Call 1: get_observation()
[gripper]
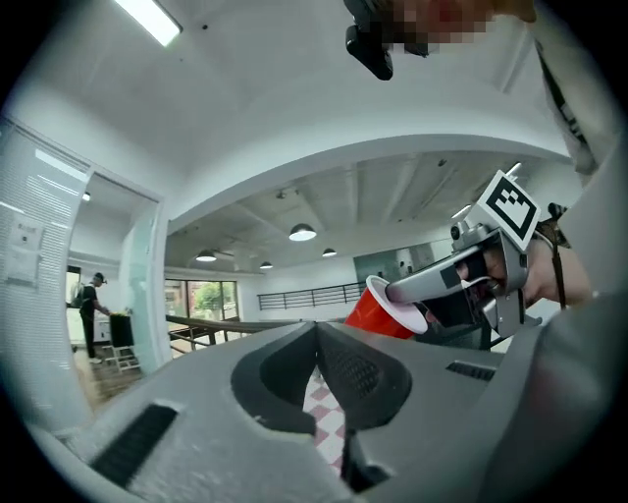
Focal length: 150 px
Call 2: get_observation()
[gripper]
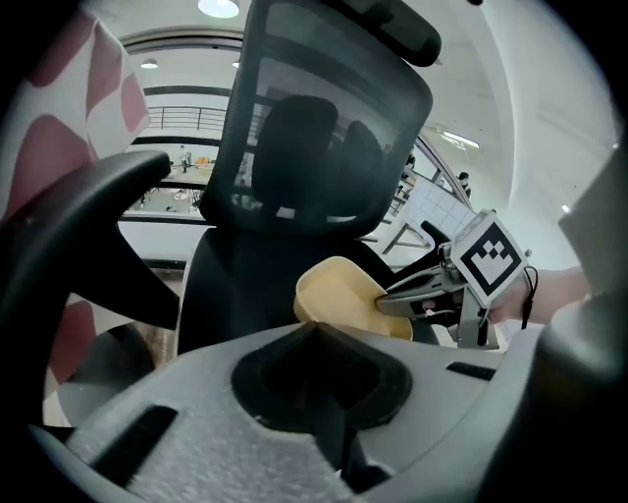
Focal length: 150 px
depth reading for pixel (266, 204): 0.31 metres
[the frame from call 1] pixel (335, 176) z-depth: 3.39 metres
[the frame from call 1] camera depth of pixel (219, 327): 1.05 metres
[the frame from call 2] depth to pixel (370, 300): 0.22 metres
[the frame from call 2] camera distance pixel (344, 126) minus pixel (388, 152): -0.07 metres
